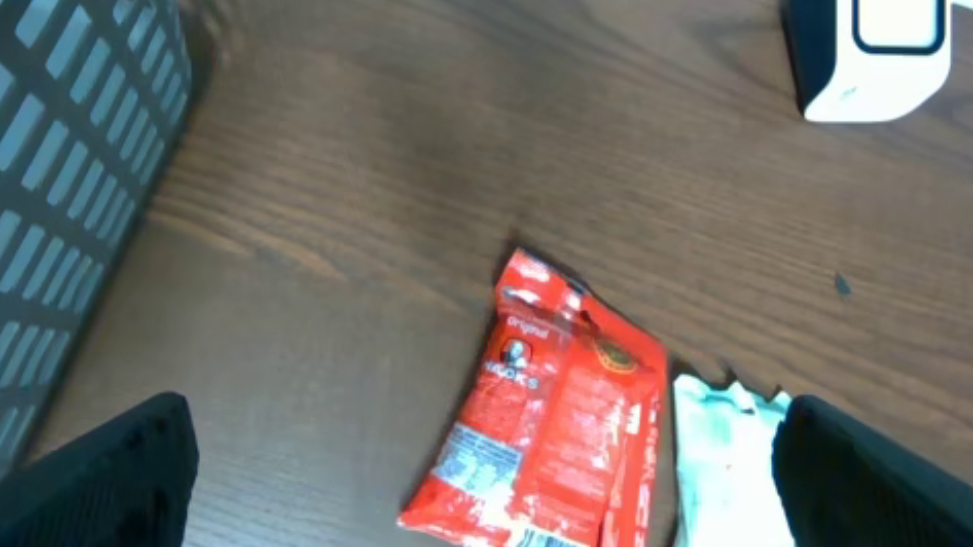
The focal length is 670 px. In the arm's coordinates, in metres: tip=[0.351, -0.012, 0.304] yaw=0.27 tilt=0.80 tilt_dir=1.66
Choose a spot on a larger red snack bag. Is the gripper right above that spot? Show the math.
Larger red snack bag: at (537, 490)
Spot straight below the gripper: (380, 426)
Offset right in the picture ≈ 0.084 m
Offset up in the picture ≈ -0.033 m
Picture right, in the arm's axes = (cos(yaw), sin(yaw)) = (cos(0.27), sin(0.27)) = (0.964, 0.267)
Picture up, in the arm's axes = (-sin(yaw), cos(yaw)) = (-0.267, 0.964)
Move = offset right * picture right + offset up * picture up = 0.084 * (0.964, 0.267) + (-0.033) * (-0.267, 0.964) = (0.090, -0.009) m
Target = tip + move = (0.351, -0.012) + (0.090, -0.009) = (0.441, -0.021) m
Length of the move = sqrt(0.090^2 + (-0.009)^2) = 0.090 m
Lined up (within 0.02 m)? 0.090 >= 0.02, so no
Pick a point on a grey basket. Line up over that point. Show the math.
Grey basket: at (7, 70)
Spot straight below the gripper: (380, 426)
Offset right in the picture ≈ -0.128 m
Offset up in the picture ≈ 0.102 m
Picture right, in the arm's axes = (cos(yaw), sin(yaw)) = (cos(0.27), sin(0.27)) = (0.964, 0.267)
Picture up, in the arm's axes = (-sin(yaw), cos(yaw)) = (-0.267, 0.964)
Move = offset right * picture right + offset up * picture up = -0.128 * (0.964, 0.267) + 0.102 * (-0.267, 0.964) = (-0.151, 0.064) m
Target = tip + move = (0.351, -0.012) + (-0.151, 0.064) = (0.200, 0.052) m
Length of the move = sqrt((-0.151)^2 + 0.064^2) = 0.164 m
Lined up before the move (within 0.02 m)? 0.164 >= 0.02, so no
